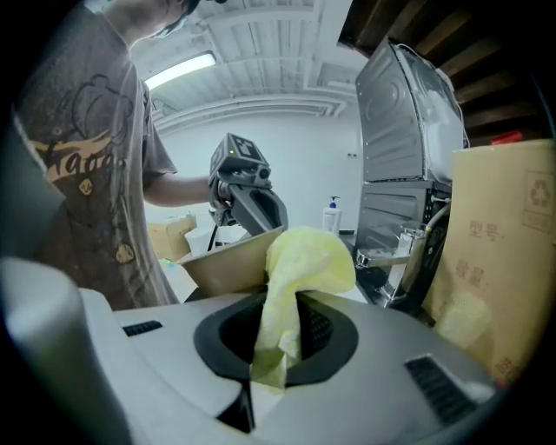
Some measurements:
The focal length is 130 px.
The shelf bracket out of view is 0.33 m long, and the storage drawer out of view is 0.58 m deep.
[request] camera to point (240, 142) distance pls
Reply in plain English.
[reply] About 19.7 cm from the camera.
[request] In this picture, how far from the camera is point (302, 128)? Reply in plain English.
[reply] Approximately 197.6 cm.
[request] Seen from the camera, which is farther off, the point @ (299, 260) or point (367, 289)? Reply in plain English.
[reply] It's point (367, 289).
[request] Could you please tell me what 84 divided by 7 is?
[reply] 84 divided by 7 is 12.
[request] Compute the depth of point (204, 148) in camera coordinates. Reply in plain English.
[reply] It's roughly 211.0 cm from the lens.
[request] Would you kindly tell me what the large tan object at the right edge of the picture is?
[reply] It is a cardboard box with printed markings on it.
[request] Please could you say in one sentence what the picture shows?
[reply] The picture shows a wide-angle view from a gripper in an indoor room, with a person standing nearby and various items around.
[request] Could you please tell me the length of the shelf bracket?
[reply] 0.33 m
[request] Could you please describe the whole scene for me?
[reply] A person in a printed T-shirt stands on the left of a bright room with white walls, near a dark handheld device. A crumpled pale yellow item sits in front of the camera, between the grey parts of the gripper. On the right are stacked metallic appliances and a large cardboard box.
